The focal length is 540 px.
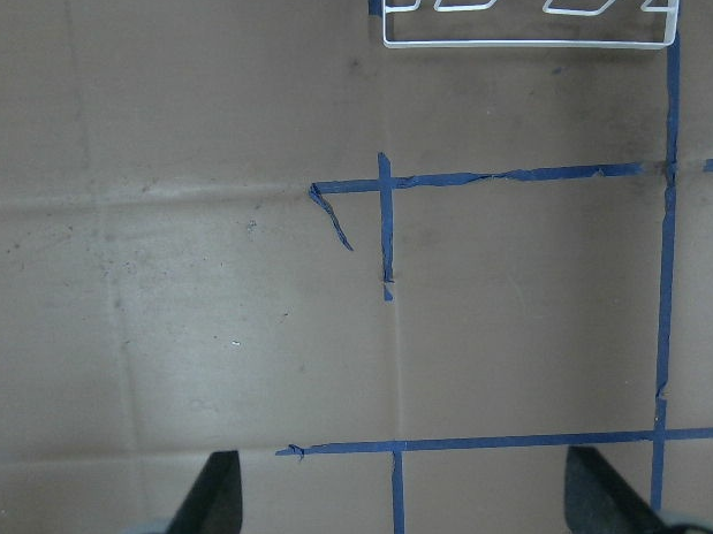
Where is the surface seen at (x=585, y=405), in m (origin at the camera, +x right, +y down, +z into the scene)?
(0.207, 0.126, 0.482)

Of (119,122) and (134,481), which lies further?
(134,481)

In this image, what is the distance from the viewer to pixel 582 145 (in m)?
0.445

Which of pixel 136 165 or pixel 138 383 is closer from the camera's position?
pixel 136 165

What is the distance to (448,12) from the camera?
430mm

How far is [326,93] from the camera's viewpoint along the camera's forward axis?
0.446 metres

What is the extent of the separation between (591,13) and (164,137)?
14.29 inches

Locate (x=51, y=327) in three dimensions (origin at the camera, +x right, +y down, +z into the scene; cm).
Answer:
(-27.8, 5.5, 48.9)

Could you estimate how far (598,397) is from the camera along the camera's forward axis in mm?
481

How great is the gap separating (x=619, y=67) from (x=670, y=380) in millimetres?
276

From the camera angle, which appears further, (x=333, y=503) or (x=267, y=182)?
(x=333, y=503)

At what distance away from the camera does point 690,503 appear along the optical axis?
0.494 meters

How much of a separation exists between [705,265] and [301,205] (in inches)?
13.85

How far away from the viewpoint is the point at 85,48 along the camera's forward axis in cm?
44.6

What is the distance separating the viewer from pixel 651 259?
459mm

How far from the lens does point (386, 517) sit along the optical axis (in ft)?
1.668

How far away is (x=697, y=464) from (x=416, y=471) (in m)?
0.259

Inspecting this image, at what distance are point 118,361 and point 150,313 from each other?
5.7 centimetres

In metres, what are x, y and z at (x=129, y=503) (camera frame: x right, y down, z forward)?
(-0.219, 0.229, 0.517)

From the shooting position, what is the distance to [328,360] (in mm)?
485

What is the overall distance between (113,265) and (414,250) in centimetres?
26.6
